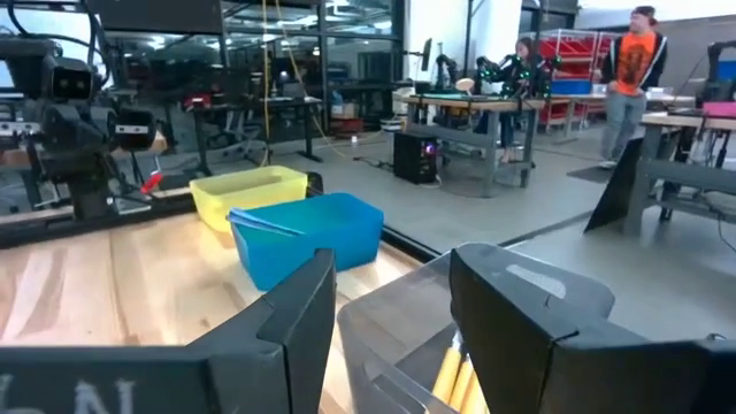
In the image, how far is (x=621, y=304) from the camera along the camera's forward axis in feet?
6.069

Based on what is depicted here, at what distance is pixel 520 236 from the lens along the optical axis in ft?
8.541

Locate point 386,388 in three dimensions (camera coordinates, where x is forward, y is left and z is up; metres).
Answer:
(0.228, -0.013, -0.113)

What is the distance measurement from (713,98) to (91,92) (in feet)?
10.756

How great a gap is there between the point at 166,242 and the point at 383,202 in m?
2.734

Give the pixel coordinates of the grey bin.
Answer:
(461, 344)

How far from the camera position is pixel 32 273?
19.41 inches

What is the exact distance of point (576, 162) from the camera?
4491 millimetres

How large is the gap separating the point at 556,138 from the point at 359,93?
2997 millimetres

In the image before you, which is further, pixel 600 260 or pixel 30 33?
pixel 600 260

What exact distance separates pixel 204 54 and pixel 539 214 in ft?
11.864

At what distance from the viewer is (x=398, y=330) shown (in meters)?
0.313

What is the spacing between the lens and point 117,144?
0.523 m

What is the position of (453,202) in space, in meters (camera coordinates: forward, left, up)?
(3.251, -0.763, 0.009)

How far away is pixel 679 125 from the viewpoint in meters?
2.190

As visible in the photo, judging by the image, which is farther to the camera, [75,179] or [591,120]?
[591,120]

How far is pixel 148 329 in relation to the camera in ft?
1.247

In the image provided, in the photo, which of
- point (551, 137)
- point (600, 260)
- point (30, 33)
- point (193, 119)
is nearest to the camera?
point (30, 33)
